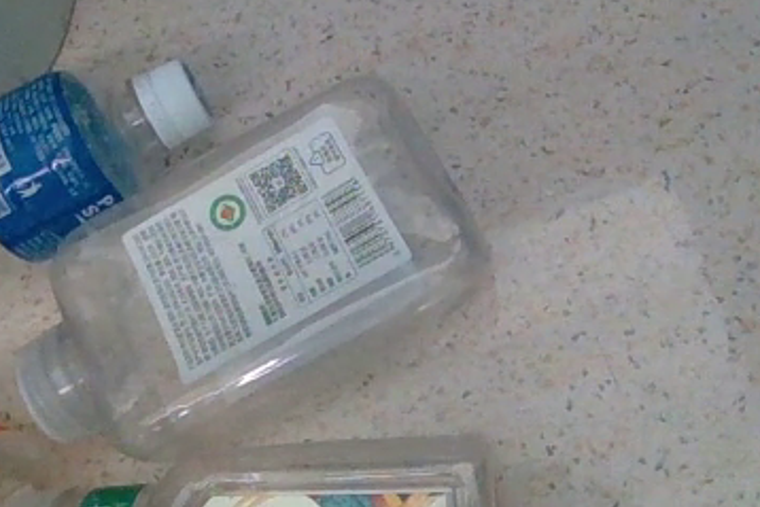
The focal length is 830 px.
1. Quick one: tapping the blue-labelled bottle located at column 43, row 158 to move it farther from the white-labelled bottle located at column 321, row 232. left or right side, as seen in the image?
Right
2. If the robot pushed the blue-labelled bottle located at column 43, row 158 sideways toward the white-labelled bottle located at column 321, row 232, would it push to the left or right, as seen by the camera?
Right
